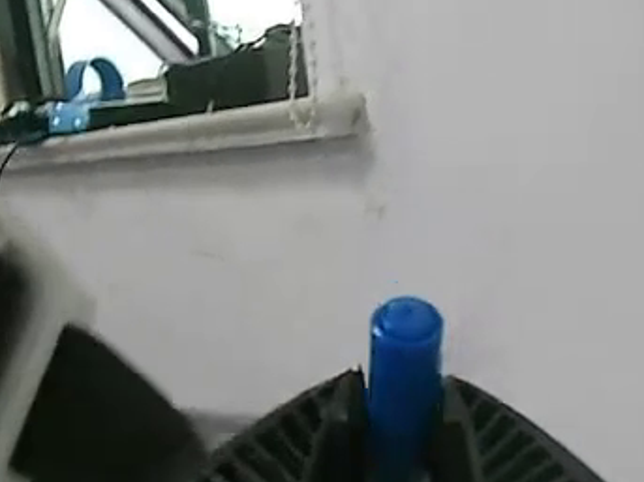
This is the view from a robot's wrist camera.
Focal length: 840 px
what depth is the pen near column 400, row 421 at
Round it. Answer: 12 cm
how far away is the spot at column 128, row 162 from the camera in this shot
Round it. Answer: 92 cm
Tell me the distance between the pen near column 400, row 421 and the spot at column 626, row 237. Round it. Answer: 38 cm
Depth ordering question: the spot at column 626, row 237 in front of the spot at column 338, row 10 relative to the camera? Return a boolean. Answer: true
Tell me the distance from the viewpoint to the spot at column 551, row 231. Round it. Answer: 50 cm
